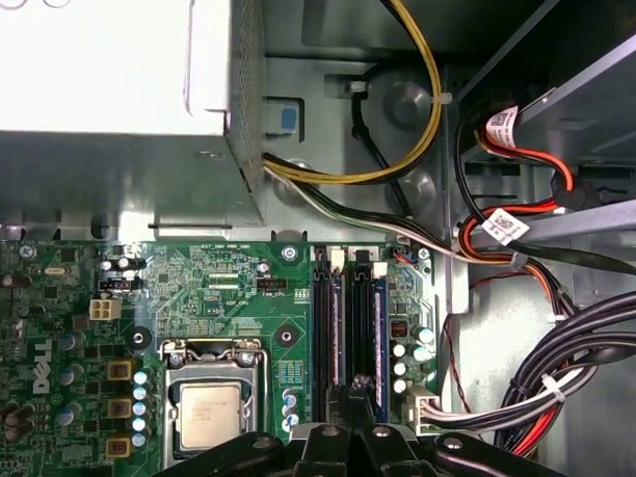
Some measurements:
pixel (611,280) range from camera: 18 cm
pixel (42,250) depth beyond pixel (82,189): 8 cm
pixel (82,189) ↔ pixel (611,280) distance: 21 cm
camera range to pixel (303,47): 23 cm
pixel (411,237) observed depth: 22 cm
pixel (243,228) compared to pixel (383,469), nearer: Pixel (383,469)
